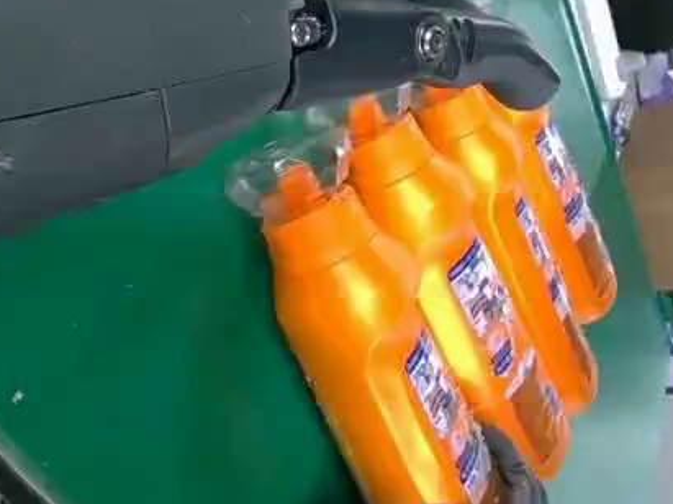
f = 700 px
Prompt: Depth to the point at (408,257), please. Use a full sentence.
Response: From the lens, the point at (408,257) is about 343 millimetres away.

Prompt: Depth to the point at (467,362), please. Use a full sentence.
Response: From the lens, the point at (467,362) is about 377 millimetres away.

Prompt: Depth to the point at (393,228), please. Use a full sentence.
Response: From the lens, the point at (393,228) is about 357 millimetres away.

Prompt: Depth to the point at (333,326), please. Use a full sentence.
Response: From the lens, the point at (333,326) is about 318 millimetres away.

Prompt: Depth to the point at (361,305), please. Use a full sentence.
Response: From the lens, the point at (361,305) is about 316 millimetres away.

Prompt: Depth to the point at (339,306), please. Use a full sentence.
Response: From the lens, the point at (339,306) is about 316 millimetres away.

